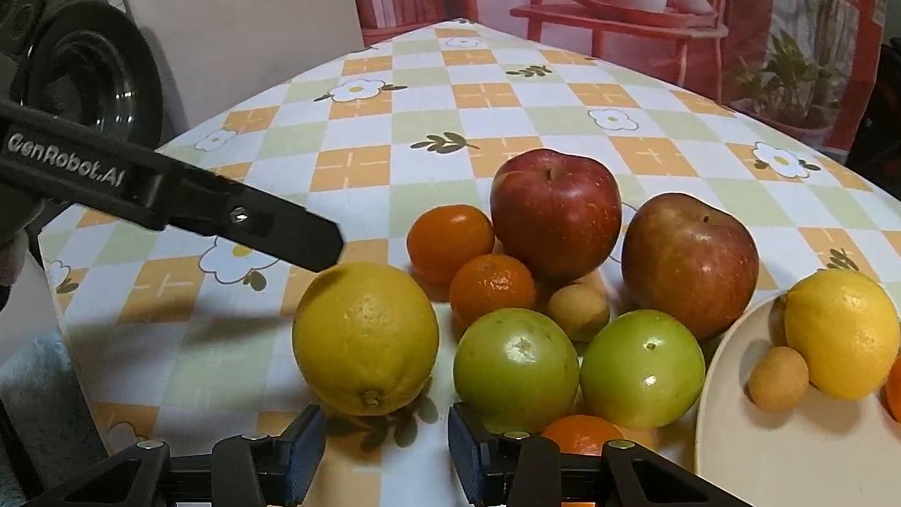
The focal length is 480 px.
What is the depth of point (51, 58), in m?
0.744
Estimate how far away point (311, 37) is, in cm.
105.6
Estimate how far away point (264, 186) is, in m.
0.331
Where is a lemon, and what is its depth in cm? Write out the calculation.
Location: (365, 324)
Edge pixels: (365, 262), (365, 415)
Span in pixels = 415 − 262 = 153 px
Real span ≈ 5.2 cm
Distance from the camera = focal length × real span ÷ span in pixels = 480 × 5.2 ÷ 153 = 16.3 cm
